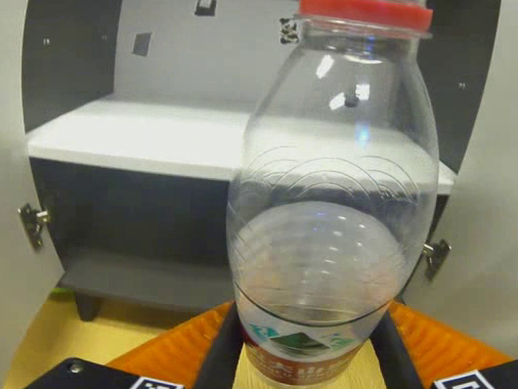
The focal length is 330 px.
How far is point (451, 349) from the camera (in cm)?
8.9
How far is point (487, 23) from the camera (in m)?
0.296
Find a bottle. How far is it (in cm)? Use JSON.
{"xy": [334, 182], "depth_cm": 7.2}
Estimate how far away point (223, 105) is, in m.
0.492
